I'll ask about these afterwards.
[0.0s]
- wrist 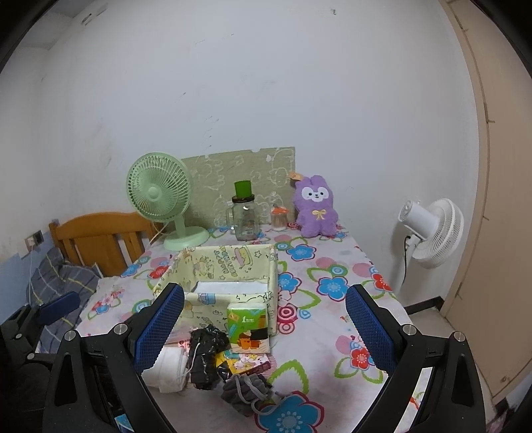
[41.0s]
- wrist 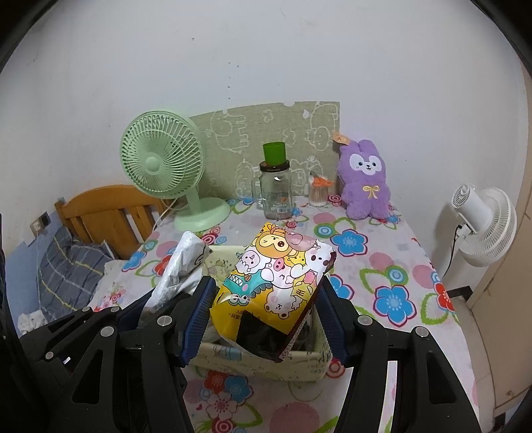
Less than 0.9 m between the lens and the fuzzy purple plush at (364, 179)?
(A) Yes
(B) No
A
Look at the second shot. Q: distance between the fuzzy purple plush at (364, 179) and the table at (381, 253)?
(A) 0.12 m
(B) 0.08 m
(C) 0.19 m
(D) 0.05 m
C
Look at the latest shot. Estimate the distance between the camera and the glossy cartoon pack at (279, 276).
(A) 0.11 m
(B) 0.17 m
A
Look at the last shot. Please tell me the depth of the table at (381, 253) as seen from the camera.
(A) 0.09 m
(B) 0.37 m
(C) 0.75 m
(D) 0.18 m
B
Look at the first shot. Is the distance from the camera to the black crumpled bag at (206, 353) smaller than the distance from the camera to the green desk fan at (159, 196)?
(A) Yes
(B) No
A
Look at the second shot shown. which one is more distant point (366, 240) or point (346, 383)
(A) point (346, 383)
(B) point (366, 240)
B
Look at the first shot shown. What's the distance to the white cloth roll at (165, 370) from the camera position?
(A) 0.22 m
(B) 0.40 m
A
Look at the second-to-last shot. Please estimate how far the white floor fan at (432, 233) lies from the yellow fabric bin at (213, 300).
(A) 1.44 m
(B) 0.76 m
B
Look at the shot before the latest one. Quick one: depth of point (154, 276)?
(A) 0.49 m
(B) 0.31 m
A
